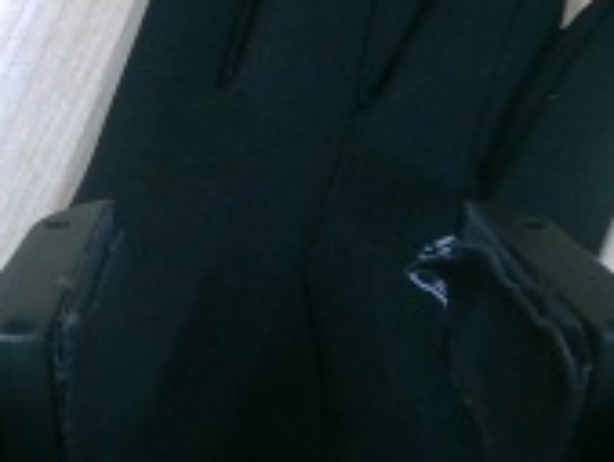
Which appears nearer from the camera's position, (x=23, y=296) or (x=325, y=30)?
(x=23, y=296)

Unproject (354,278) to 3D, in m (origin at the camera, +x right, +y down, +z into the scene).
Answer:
(0.009, 0.009, 0.153)

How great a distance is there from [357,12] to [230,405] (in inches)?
3.39

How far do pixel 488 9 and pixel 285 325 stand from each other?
8.2 centimetres

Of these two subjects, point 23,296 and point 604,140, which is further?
point 604,140

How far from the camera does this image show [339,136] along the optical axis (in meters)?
0.162

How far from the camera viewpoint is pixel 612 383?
0.256 ft

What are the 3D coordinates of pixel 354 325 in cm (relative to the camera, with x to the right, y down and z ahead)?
(0.9, 1.8, 14.8)

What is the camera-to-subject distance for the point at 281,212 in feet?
0.507

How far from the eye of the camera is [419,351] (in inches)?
5.85

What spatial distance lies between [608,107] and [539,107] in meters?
0.016

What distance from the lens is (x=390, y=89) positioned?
16.7 centimetres

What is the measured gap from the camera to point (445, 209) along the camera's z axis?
164mm

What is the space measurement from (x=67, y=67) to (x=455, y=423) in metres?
0.109

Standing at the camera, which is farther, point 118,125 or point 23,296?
point 118,125

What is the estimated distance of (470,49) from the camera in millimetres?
172

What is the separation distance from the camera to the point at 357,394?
0.141 meters
